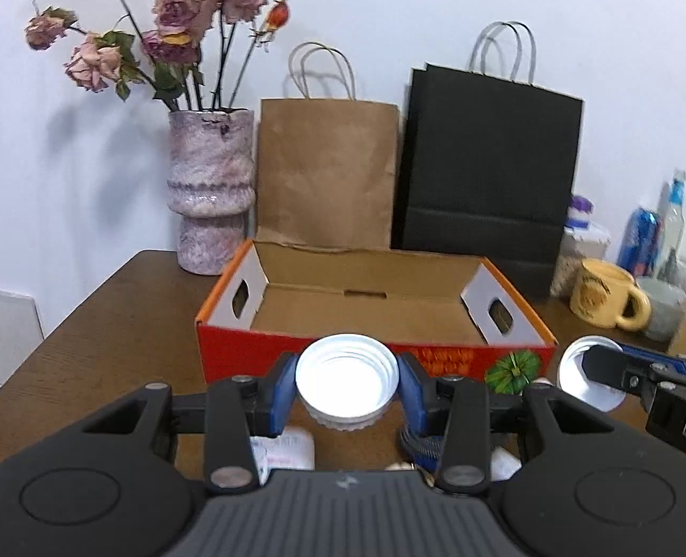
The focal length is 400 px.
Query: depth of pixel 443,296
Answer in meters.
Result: ~0.555 meters.
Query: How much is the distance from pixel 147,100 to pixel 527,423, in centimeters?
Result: ~69.5 centimeters.
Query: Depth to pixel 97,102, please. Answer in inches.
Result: ~21.9 inches.
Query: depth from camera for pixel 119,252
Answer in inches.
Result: ~26.4 inches.
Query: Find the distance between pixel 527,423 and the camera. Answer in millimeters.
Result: ~86 millimeters.
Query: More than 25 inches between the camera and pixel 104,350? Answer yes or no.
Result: No.
